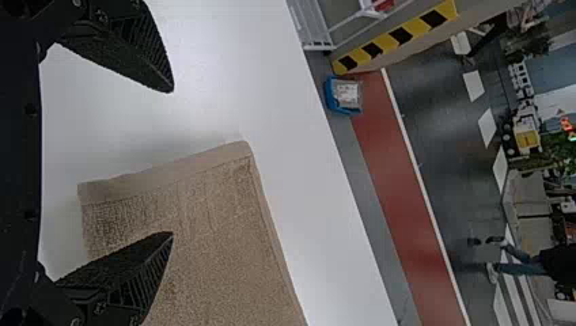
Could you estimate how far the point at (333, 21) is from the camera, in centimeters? Approximately 193.1 centimeters
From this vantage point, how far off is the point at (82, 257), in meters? Approximately 0.212 meters
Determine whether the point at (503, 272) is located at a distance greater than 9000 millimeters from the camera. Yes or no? No
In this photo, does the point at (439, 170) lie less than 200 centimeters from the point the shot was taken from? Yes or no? No
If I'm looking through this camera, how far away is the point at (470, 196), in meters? Approximately 4.037 meters
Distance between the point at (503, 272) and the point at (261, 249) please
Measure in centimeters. Approximately 519.6 centimeters
